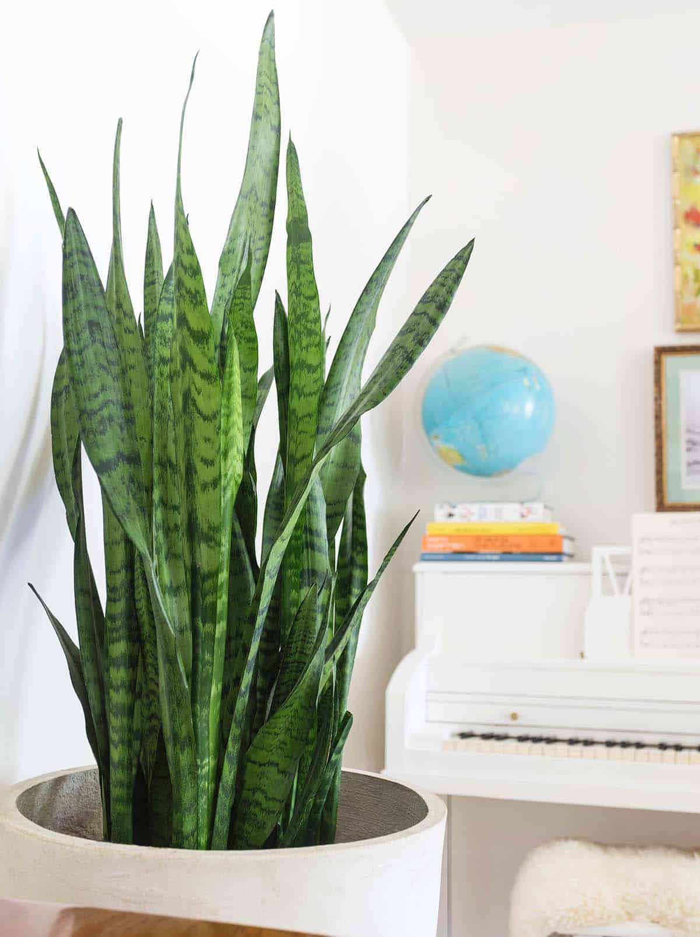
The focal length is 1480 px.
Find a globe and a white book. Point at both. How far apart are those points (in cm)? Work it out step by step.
Globe: at (487, 411), depth ≈ 304.0 cm
White book: at (494, 511), depth ≈ 307.7 cm
Gap across the image ≈ 20.9 cm
Depth gap = 307.7 − 304.0 = 3.7 cm
Straight-line distance = √(gap across the image² + depth gap²) = √(20.9² + 3.7²) = 21.2 cm
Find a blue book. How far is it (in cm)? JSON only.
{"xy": [494, 556], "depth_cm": 305.2}
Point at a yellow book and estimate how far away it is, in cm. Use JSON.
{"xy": [492, 527], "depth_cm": 306.5}
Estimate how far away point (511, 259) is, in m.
3.33
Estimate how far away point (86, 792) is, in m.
1.83
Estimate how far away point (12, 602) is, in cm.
192.9
